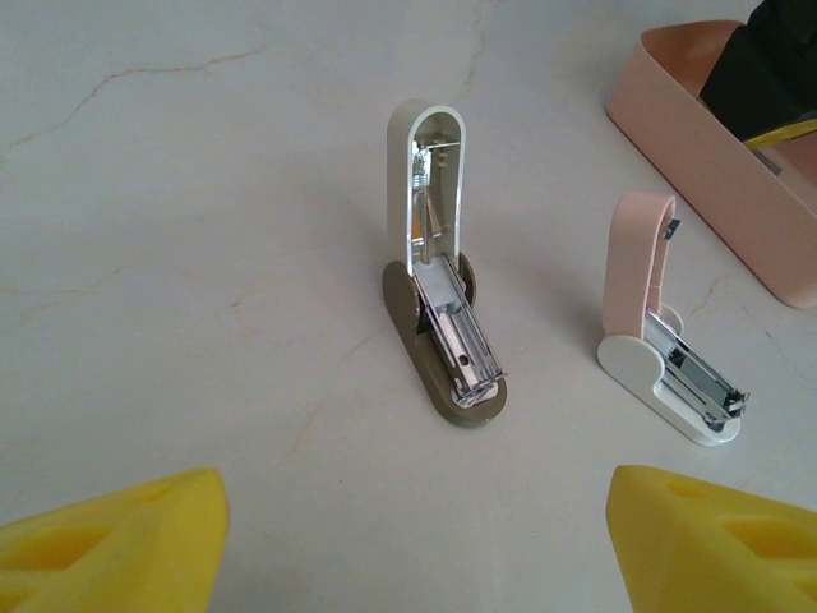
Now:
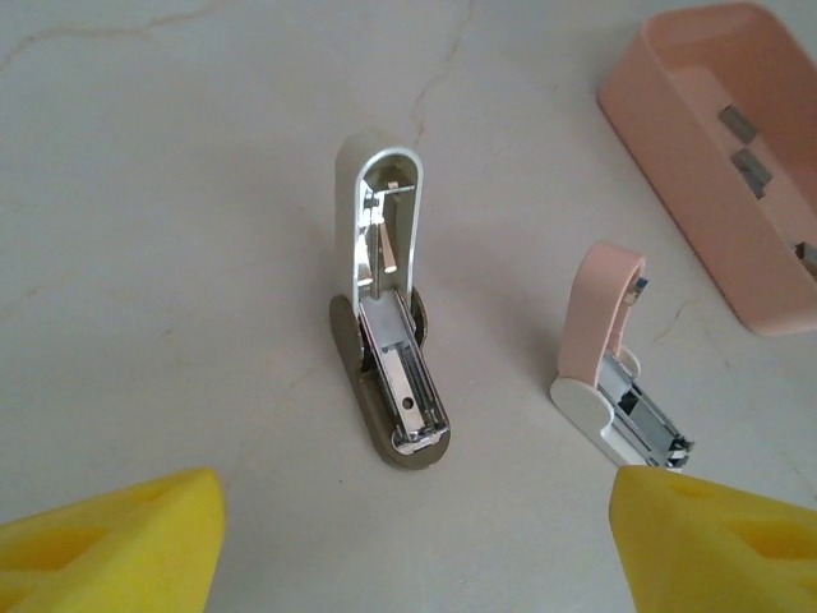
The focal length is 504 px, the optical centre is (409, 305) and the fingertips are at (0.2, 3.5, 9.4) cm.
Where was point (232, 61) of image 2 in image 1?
[280, 89]
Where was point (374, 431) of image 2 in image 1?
[433, 389]
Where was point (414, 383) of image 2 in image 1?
[469, 340]
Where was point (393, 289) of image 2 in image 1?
[442, 255]
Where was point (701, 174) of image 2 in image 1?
[712, 157]
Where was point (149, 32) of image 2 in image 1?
[210, 68]
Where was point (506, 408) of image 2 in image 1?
[556, 372]
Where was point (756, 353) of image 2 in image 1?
[797, 324]
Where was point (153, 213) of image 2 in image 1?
[217, 209]
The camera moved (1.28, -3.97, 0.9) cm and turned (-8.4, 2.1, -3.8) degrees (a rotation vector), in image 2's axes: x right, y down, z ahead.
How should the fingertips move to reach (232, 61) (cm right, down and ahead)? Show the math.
In image 1: (280, 89)
Lens distortion: small
Without the rotation = (280, 89) rotated by (8.4, -2.1, 3.8) degrees = (267, -18)
Parallax in y = -18 - 61 = -79 px
Pixels from centre = -18 - 305 = -323 px
Depth = (focal length * move down - pixels from centre * move ahead) / parallax = (504 * (-3.97) - (-323) * 0.9) / (-79) = (-2000.88 - (-290.7)) / (-79) = -1710.18 / (-79) = 21.6 cm
Right of the camera = (x - centre x) * depth / focal length = (232 - 409) * 21.6 / 504 = -7.6 cm
Down from the camera = (y - centre y) * depth / focal length = (61 - 305) * 21.6 / 504 = -10.5 cm
Offset = (right, down, depth) - fingertips = (-7.6, -10.5, 21.6) - (0.2, 3.5, 9.4) = (-7.8, -14.0, 12.2) cm
Would closing now pinch that exact spot? no
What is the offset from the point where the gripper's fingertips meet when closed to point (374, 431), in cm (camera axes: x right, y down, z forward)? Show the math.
In image 1: (433, 389)
Lens distortion: small
Without the rotation = (433, 389) rotated by (8.4, -2.1, 3.8) degrees = (411, 315)
Parallax in y = 315 - 431 = -116 px
Pixels from centre = 315 - 305 = 10 px
Depth = (focal length * move down - pixels from centre * move ahead) / parallax = (504 * (-3.97) - 10 * 0.9) / (-116) = (-2000.88 - 9) / (-116) = -2009.88 / (-116) = 17.3 cm
Right of the camera = (x - centre x) * depth / focal length = (374 - 409) * 17.3 / 504 = -1.2 cm
Down from the camera = (y - centre y) * depth / focal length = (431 - 305) * 17.3 / 504 = 4.3 cm
Offset = (right, down, depth) - fingertips = (-1.2, 4.3, 17.3) - (0.2, 3.5, 9.4) = (-1.4, 0.8, 7.9) cm
Would closing now pinch that exact spot? no
